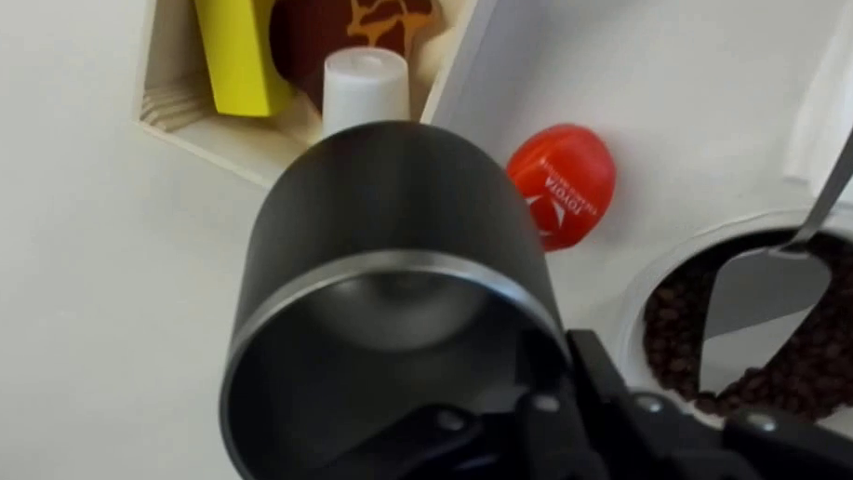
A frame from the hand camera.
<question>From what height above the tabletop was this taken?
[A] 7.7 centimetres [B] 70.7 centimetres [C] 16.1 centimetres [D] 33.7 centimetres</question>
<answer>D</answer>
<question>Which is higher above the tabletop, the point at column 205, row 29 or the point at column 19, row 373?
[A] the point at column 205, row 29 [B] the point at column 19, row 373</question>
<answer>A</answer>
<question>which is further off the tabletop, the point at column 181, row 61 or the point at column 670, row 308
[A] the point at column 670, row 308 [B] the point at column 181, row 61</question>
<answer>B</answer>
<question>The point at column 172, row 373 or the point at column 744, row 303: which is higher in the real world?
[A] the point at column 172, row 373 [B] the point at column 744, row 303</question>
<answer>B</answer>
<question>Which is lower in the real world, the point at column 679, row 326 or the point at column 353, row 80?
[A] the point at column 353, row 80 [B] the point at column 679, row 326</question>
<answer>B</answer>
